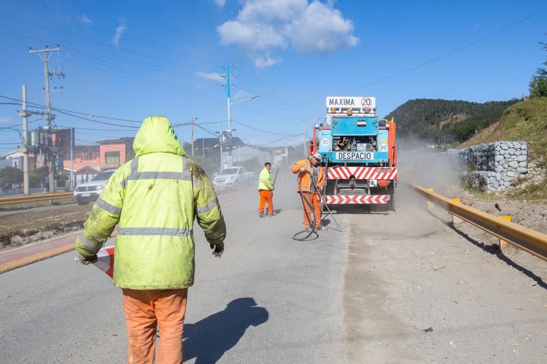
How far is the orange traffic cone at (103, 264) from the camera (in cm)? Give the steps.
Endpoints: (113, 245), (111, 278)
Physical size ~ 24.1 cm
Apparent size = sqrt((113 - 111)**2 + (278 - 245)**2) = 33 px
Focal length ~ 480 px
Depth = focal length * physical size / apparent size = 480 * 24.1 / 33 = 350.5 cm
